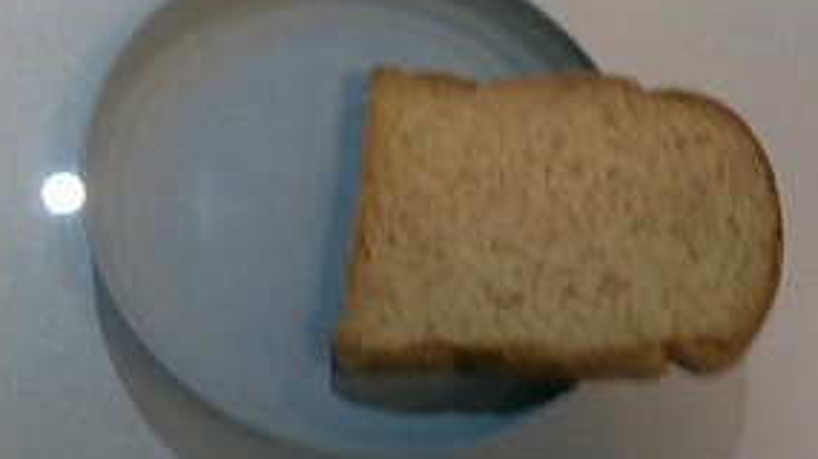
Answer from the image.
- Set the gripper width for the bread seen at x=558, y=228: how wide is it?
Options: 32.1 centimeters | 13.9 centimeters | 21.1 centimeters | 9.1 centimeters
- 13.9 centimeters
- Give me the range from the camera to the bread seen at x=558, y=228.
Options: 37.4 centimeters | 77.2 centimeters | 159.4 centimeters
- 37.4 centimeters
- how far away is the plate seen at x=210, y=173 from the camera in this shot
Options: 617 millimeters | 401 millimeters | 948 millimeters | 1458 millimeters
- 401 millimeters
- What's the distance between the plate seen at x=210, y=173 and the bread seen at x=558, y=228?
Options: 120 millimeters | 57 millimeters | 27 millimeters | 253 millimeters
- 120 millimeters
